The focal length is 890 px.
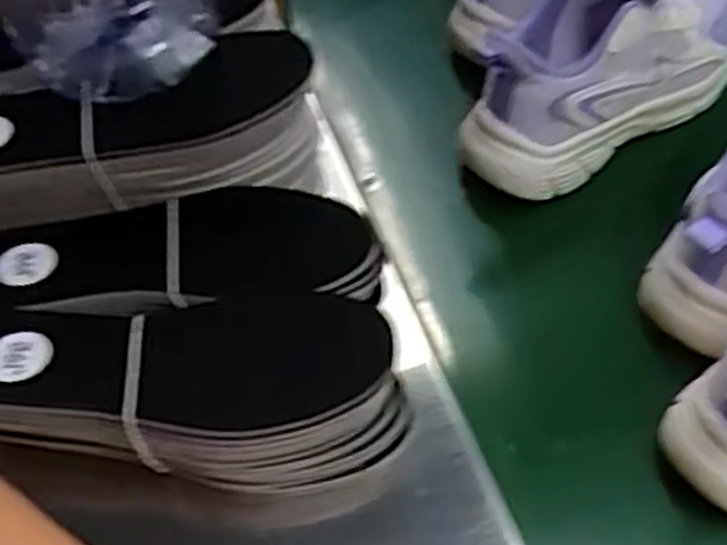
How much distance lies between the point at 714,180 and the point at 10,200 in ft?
1.183

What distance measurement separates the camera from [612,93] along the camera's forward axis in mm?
529

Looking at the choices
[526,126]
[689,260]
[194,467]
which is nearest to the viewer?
[194,467]

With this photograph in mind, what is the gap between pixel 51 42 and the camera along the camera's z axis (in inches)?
18.94

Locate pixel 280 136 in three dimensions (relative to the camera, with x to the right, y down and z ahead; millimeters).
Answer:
(-42, -70, 477)

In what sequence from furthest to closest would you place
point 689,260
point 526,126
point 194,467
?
point 526,126 > point 689,260 > point 194,467

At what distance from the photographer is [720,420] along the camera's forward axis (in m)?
0.392

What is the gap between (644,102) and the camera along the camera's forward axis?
555 millimetres

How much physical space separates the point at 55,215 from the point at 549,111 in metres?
0.276

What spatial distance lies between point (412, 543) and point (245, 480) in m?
0.082

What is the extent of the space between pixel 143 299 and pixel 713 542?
0.310 metres

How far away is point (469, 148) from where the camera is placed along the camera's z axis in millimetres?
546

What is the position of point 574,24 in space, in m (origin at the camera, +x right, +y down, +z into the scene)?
(0.136, -0.159, 0.580)

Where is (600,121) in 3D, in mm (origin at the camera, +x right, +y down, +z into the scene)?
(144, -91, 540)

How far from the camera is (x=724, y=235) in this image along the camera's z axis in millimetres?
405

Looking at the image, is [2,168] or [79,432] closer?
[79,432]

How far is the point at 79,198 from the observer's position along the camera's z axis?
1.542 feet

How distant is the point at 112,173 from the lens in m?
0.462

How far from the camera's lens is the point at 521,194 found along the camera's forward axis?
560 millimetres

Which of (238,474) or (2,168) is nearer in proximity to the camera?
(238,474)

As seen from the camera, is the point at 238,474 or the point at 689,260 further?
the point at 689,260

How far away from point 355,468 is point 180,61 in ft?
0.725

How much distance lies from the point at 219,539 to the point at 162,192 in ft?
0.584
